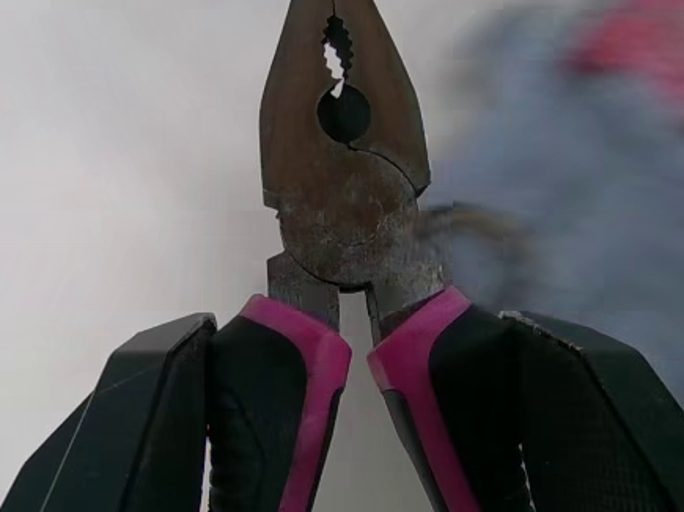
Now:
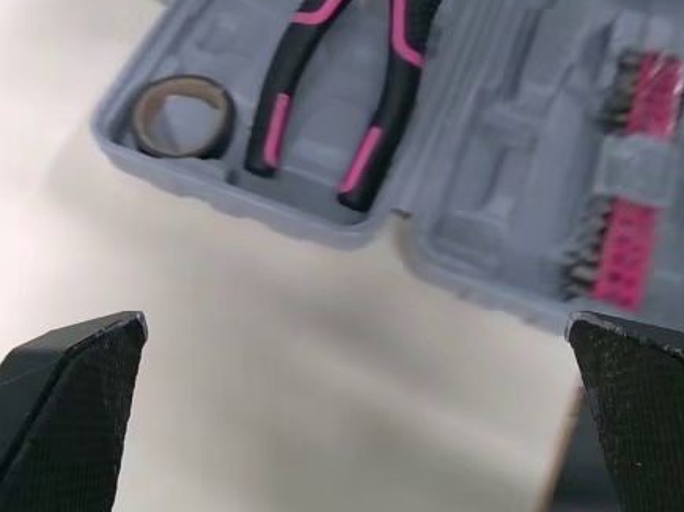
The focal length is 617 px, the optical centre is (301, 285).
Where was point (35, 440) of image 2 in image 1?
on the gripper
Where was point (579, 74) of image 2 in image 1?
out of view
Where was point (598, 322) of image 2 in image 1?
on the gripper
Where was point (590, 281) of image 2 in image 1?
out of view
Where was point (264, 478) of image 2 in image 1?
out of view
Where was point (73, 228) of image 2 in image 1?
hidden
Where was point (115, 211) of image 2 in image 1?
hidden
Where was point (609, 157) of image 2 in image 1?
out of view
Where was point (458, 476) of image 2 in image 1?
out of view
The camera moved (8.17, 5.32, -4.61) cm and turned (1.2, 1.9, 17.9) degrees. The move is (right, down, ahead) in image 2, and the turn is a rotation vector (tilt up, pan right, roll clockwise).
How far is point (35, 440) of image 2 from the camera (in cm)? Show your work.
Same point in image 1: it moves with the camera, so can't triangulate
Estimated depth: about 6.3 cm
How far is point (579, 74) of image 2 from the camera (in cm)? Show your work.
Same point in image 1: out of view, so can't triangulate
Estimated depth: about 26.0 cm
